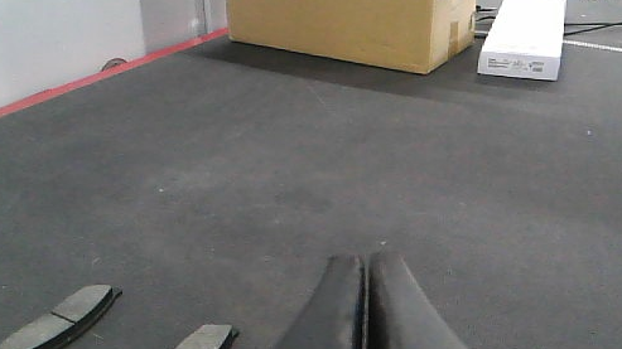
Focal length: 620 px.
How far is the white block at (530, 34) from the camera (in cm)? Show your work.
Actual size ≈ 13.6 cm
Endpoints: (490, 31), (562, 38)
Size in the image = √((562 − 490)² + (38 − 31)²) = 72 px
Depth = focal length × actual size / size in the image = 620 × 13.6 / 72 = 117.1 cm
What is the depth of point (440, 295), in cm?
56.8
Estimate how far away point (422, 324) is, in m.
0.091
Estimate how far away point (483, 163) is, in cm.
81.6
